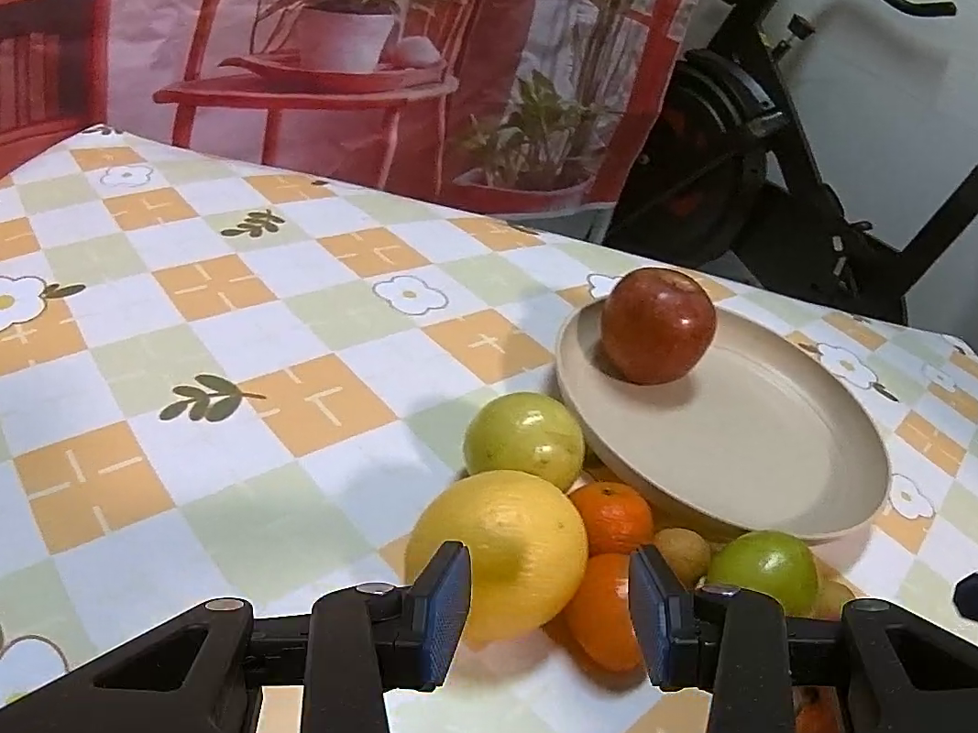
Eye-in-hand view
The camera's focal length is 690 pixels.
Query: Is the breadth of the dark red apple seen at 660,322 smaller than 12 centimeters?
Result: yes
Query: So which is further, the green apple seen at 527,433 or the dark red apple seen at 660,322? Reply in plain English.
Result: Farther: the dark red apple
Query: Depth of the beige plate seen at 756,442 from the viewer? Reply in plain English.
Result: I'd say 36.2 centimeters.
